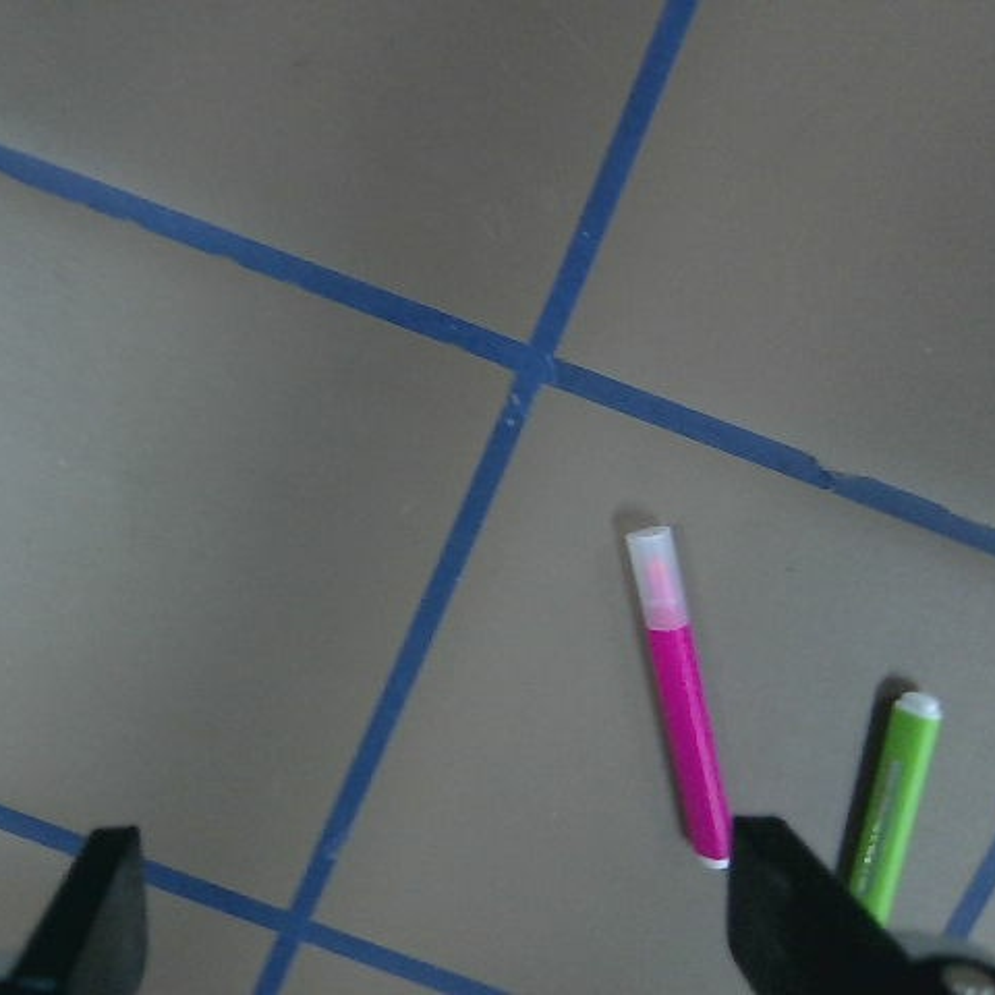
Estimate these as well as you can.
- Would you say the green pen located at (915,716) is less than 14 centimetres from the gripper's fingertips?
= No.
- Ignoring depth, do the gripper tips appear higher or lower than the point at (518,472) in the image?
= Lower.
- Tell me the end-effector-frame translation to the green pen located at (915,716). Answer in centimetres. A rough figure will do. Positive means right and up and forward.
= [19, -4, 18]
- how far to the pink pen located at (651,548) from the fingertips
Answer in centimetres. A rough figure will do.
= 21
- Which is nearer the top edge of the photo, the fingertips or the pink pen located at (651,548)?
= The pink pen located at (651,548).
